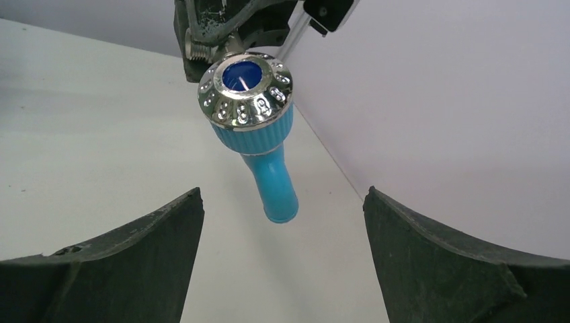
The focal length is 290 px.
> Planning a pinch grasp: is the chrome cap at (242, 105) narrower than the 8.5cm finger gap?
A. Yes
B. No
A
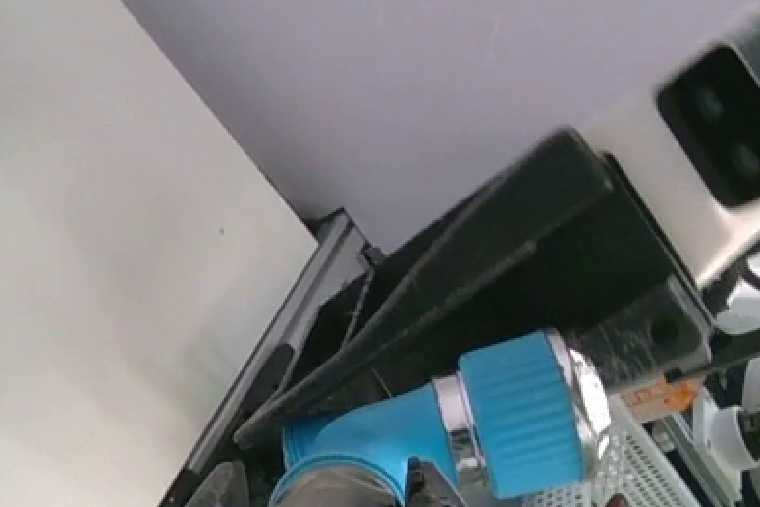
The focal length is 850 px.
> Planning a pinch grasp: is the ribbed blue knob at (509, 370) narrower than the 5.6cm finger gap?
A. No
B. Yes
B
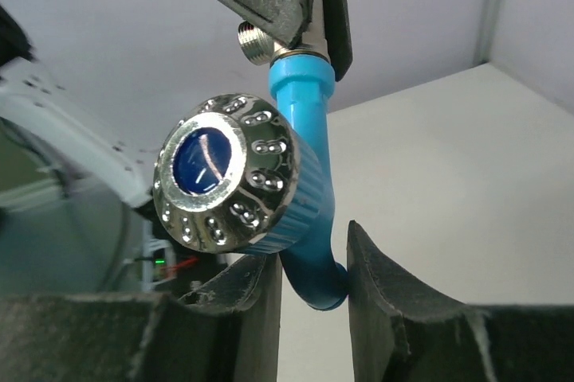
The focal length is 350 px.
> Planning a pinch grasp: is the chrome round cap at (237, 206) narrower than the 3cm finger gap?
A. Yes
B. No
B
